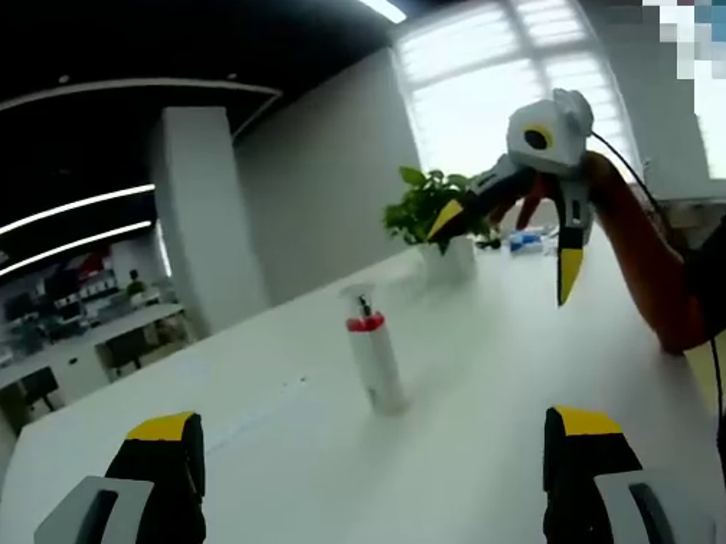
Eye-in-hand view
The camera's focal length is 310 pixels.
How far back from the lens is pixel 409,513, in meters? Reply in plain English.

About 0.20 m.

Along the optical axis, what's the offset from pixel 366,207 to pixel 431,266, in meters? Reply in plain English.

Something like -1.88 m.

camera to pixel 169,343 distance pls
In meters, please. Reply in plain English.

2.58 m or so.

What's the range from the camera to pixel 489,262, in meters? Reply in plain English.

Approximately 1.03 m.

